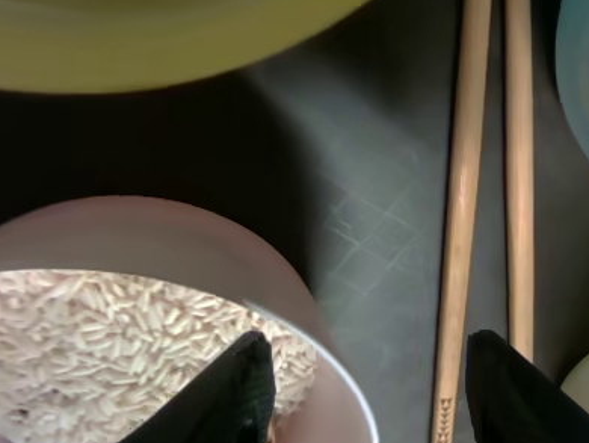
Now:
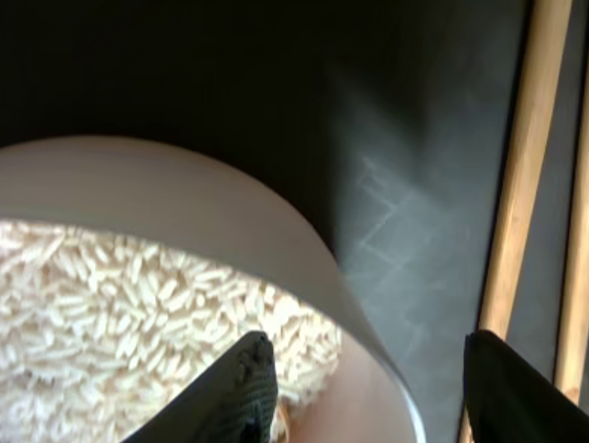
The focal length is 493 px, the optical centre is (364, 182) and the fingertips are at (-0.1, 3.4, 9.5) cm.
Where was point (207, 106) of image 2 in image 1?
[200, 171]
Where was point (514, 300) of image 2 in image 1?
[464, 317]
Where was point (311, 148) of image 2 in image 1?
[286, 200]
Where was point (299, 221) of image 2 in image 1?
[277, 258]
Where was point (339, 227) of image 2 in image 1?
[312, 262]
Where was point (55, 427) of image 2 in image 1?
[76, 437]
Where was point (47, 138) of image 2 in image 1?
[72, 200]
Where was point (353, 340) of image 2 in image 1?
[327, 357]
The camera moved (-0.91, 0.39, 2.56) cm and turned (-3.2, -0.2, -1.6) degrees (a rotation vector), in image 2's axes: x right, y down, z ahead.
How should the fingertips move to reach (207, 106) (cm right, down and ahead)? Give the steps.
Same point in image 1: (200, 171)
Lens distortion: small
Without the rotation = (200, 171) rotated by (3.2, 0.2, 1.6) degrees = (202, 139)
Shift in y = 139 - 106 = 33 px
Pixels from centre = 139 - 182 = -43 px
Depth = (focal length × move down - pixels from centre × move ahead) / shift = (493 × 0.39 - (-43) × 2.56) / 33 = (192.27 - (-110.08)) / 33 = 302.35 / 33 = 9.2 cm
Right of the camera = (x - centre x) × depth / focal length = (207 - 364) × 9.2 / 493 = -2.9 cm
Down from the camera = (y - centre y) × depth / focal length = (106 - 182) × 9.2 / 493 = -1.4 cm
Offset = (right, down, depth) - fingertips = (-2.9, -1.4, 9.2) - (-0.1, 3.4, 9.5) = (-2.8, -4.8, -0.3) cm
Between the fingers? no
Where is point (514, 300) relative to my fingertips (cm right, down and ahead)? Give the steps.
Same point in image 1: (464, 317)
Lens distortion: small
Without the rotation = (464, 317) rotated by (3.2, 0.2, 1.6) degrees = (461, 291)
Shift in x = 461 - 514 = -53 px
Pixels from centre = 461 - 364 = 97 px
Depth = (focal length × move right - pixels from centre × move ahead) / shift = (493 × (-0.91) - 97 × 2.56) / (-53) = (-448.63 - 248.32) / (-53) = -696.95 / (-53) = 13.2 cm
Right of the camera = (x - centre x) × depth / focal length = (514 - 364) × 13.2 / 493 = 4.0 cm
Down from the camera = (y - centre y) × depth / focal length = (300 - 182) × 13.2 / 493 = 3.2 cm
Offset = (right, down, depth) - fingertips = (4.0, 3.2, 13.2) - (-0.1, 3.4, 9.5) = (4.1, -0.2, 3.7) cm
Between the fingers? no
